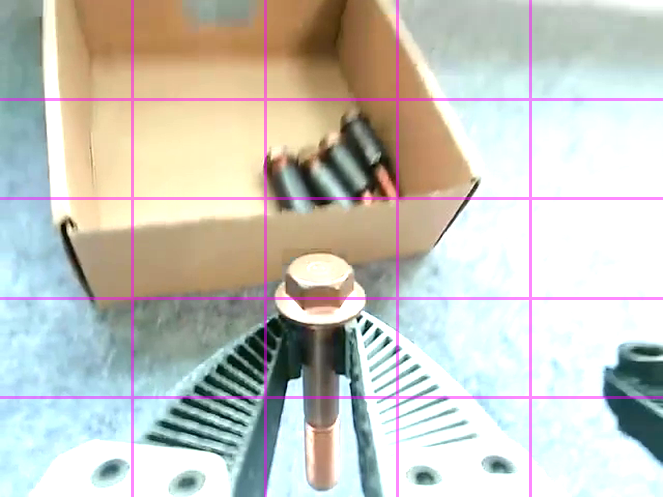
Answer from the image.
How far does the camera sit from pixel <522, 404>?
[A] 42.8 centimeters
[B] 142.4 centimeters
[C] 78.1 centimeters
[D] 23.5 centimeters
[D] 23.5 centimeters
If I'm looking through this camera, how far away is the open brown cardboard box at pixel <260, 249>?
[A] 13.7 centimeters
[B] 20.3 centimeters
[B] 20.3 centimeters
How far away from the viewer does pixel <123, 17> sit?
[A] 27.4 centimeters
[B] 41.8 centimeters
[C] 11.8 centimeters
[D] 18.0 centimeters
[A] 27.4 centimeters
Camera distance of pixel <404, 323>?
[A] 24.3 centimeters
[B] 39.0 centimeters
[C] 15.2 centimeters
[A] 24.3 centimeters
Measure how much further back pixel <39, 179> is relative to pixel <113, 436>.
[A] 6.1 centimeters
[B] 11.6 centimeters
[A] 6.1 centimeters
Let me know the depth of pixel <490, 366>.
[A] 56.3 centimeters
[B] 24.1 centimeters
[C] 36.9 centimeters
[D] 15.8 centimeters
[B] 24.1 centimeters
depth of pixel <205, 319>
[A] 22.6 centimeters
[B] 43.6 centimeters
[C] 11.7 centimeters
[A] 22.6 centimeters
